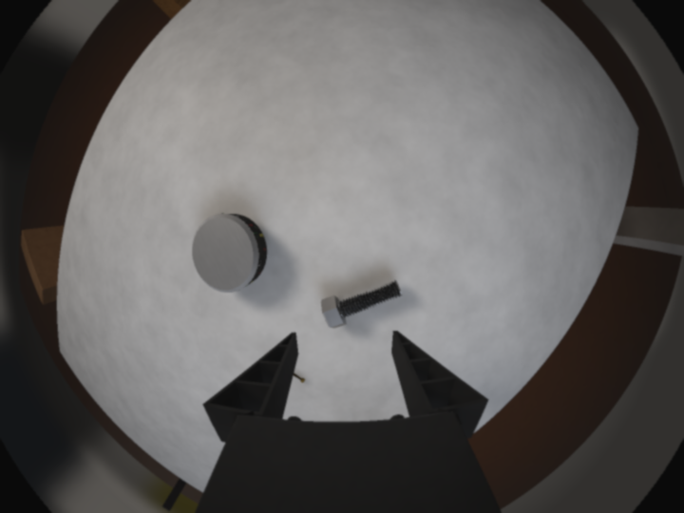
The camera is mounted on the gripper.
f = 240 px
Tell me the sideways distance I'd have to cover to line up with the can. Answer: Should be 11.7 cm to the left.
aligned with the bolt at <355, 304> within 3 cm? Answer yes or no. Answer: yes
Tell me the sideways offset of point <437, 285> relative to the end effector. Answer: 10.8 cm to the right, more or less.
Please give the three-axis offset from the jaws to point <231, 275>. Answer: Travel 11.7 cm to the left, 1.9 cm up and 8.9 cm forward.
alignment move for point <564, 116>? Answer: It needs 34.8 cm to the right and 25.8 cm up.
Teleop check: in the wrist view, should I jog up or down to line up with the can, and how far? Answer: Jog 4.4 cm up.
